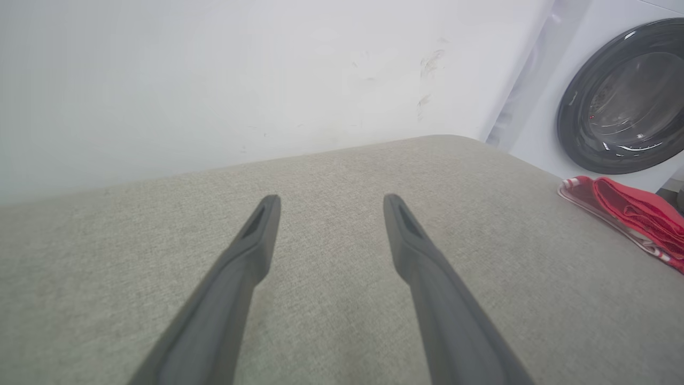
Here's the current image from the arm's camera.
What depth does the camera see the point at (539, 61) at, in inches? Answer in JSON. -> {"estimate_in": 33.1}
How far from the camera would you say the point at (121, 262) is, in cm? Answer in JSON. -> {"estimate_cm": 16.7}
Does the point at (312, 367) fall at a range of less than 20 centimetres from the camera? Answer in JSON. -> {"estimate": true}
